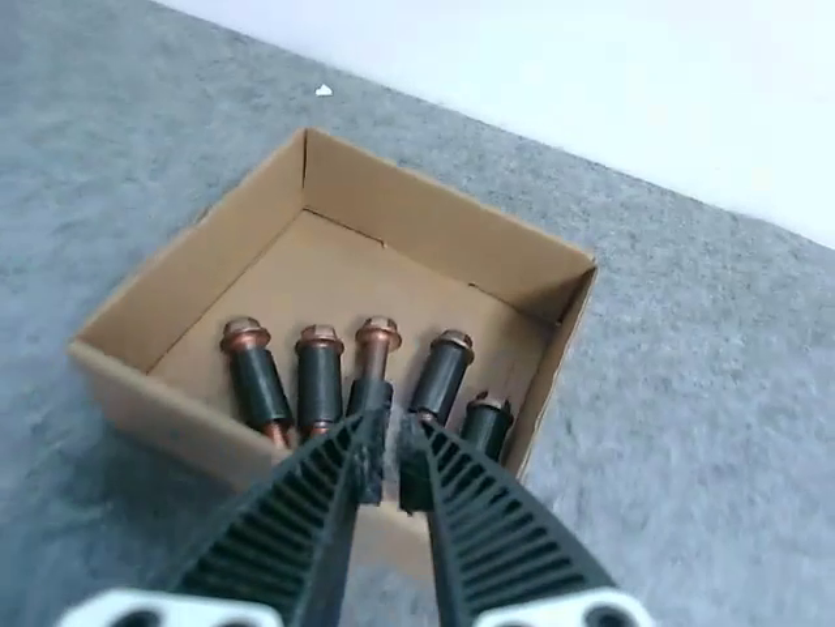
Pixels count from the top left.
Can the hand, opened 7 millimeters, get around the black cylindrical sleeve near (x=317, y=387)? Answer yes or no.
No
